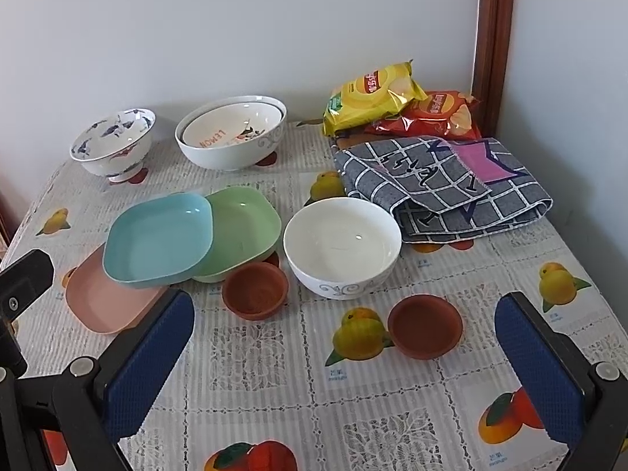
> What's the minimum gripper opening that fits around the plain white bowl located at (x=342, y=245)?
Approximately 12 cm
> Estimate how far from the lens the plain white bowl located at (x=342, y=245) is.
Approximately 40 cm
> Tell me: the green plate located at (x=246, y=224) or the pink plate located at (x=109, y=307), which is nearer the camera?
The pink plate
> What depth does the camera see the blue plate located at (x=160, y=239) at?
Approximately 40 cm
